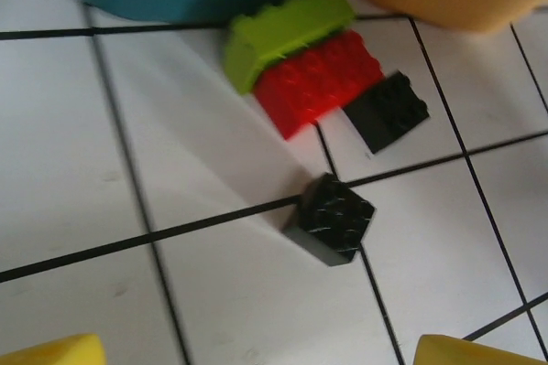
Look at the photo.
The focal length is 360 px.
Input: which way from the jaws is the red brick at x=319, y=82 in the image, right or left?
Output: Right
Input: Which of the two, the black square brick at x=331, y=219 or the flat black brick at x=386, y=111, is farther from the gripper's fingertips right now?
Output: The flat black brick
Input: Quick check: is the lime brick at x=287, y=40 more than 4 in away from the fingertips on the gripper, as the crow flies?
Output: Yes
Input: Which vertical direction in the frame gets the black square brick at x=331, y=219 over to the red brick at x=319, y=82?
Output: Up
